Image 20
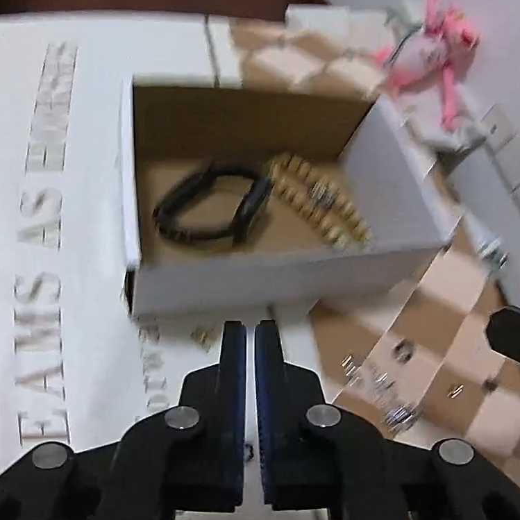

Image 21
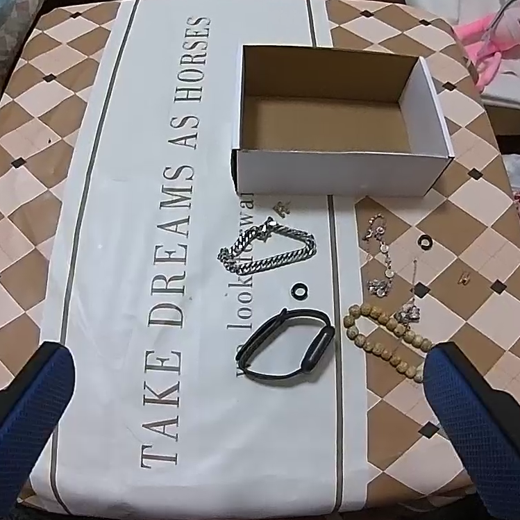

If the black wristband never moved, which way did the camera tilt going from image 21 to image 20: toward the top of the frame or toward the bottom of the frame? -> Toward the bottom of the frame
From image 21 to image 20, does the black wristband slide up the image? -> Yes
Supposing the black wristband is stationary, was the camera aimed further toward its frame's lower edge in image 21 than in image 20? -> No
